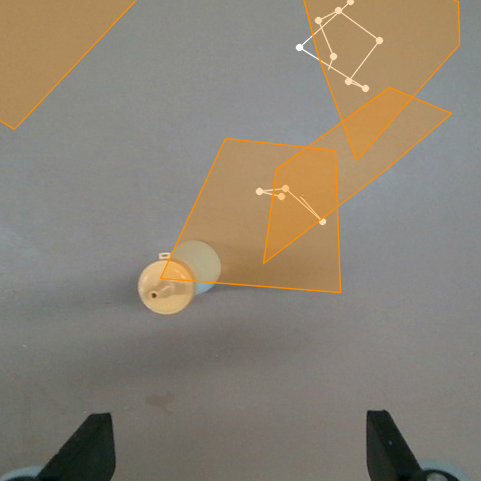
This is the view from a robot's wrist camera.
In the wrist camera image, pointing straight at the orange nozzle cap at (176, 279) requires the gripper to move up.
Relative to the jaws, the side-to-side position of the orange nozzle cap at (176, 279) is 75 mm left.
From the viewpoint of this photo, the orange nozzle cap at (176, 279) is 410 mm away.
